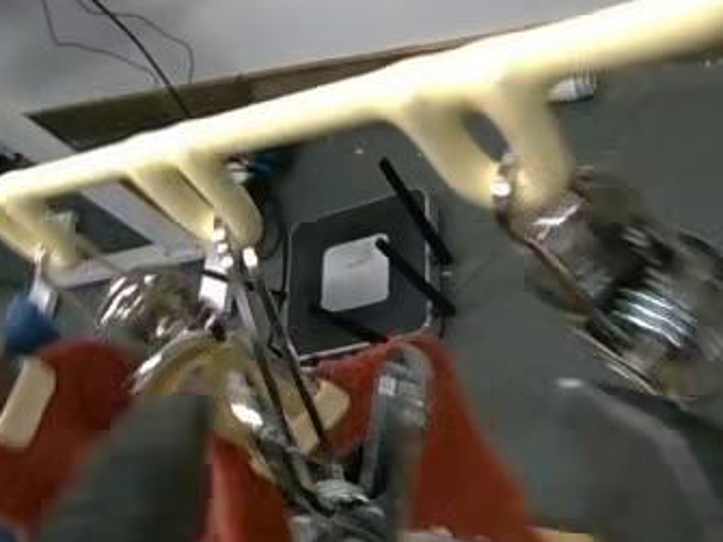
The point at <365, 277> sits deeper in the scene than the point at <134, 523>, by 1073 millimetres.
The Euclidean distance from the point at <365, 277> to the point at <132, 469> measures 1066 millimetres.
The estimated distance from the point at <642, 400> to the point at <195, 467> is 48 millimetres.
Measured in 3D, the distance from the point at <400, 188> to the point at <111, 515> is 984 millimetres.
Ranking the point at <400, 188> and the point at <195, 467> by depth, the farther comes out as the point at <400, 188>.
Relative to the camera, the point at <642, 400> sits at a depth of 91 millimetres.
